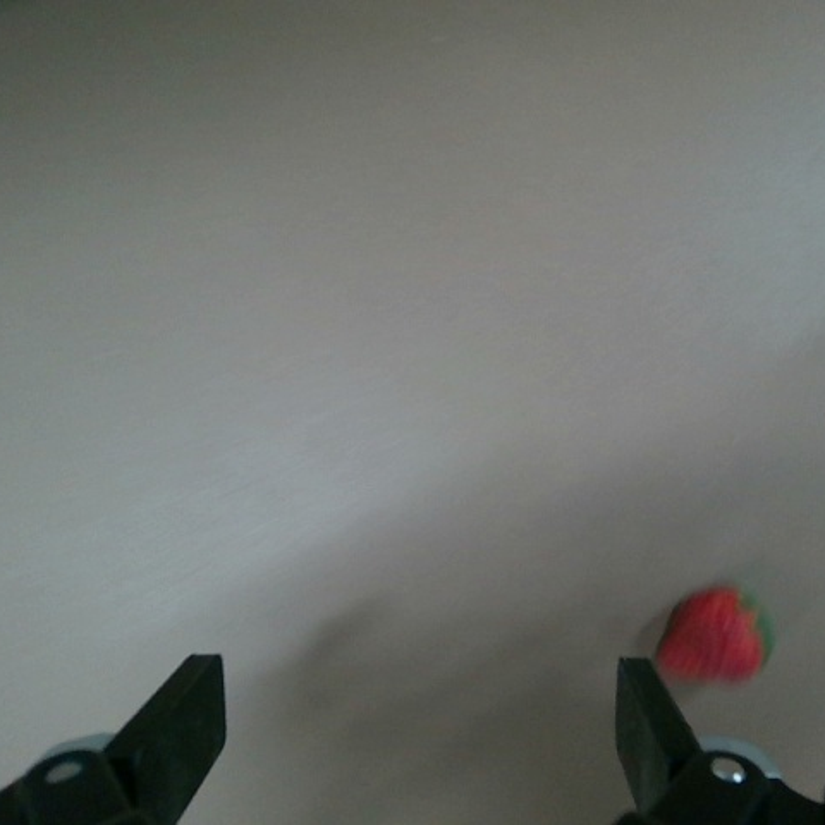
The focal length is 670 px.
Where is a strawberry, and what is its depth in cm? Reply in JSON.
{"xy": [717, 640], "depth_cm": 23.3}
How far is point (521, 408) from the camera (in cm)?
24.9
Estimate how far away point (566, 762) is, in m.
0.23
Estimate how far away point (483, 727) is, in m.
0.23
